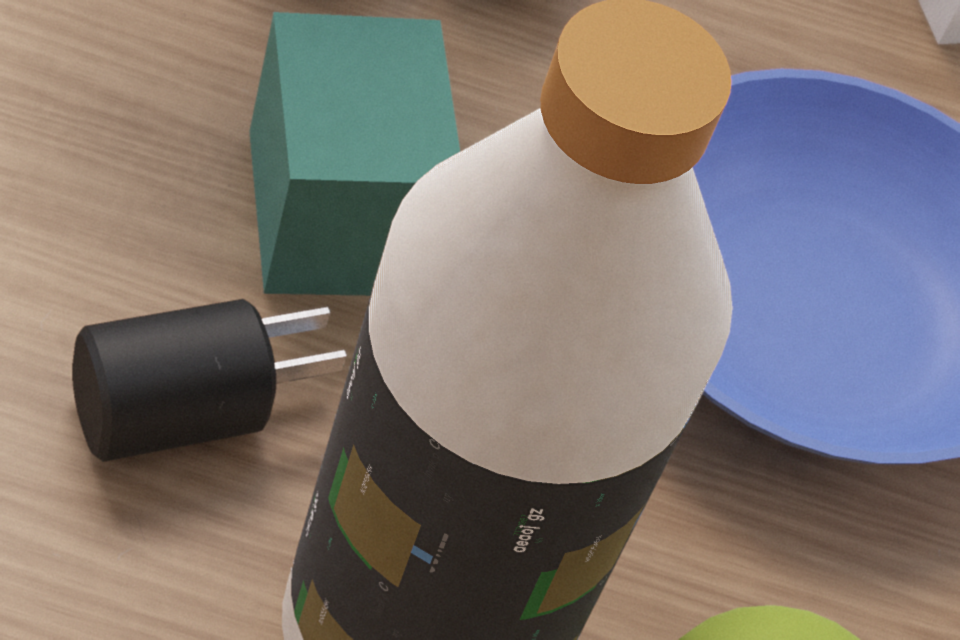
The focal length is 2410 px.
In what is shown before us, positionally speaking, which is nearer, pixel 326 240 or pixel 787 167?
pixel 326 240

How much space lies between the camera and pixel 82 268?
0.60 meters

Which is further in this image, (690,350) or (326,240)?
(326,240)

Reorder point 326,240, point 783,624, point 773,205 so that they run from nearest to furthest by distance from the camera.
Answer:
1. point 783,624
2. point 326,240
3. point 773,205

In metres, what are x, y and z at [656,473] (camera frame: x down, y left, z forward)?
(0.030, -0.034, 0.468)

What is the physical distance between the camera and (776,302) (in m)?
0.63

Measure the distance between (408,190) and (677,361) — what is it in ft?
0.52

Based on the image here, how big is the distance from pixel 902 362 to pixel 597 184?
0.24 m

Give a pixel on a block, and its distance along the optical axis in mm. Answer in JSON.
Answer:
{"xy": [343, 143], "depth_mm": 578}

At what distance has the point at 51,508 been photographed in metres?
0.56

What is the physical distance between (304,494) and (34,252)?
0.09 m

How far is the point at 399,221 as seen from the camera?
44.7 cm

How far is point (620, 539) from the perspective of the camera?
486 millimetres

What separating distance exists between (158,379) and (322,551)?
6.6 centimetres

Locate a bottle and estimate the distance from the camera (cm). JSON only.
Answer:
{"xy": [527, 354], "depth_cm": 42.6}

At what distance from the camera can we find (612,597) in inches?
22.66

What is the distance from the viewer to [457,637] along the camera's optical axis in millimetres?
496

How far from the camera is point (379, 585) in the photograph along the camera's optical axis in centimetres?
49.3

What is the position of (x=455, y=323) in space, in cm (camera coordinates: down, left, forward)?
(0.1, 0.4, 43.0)
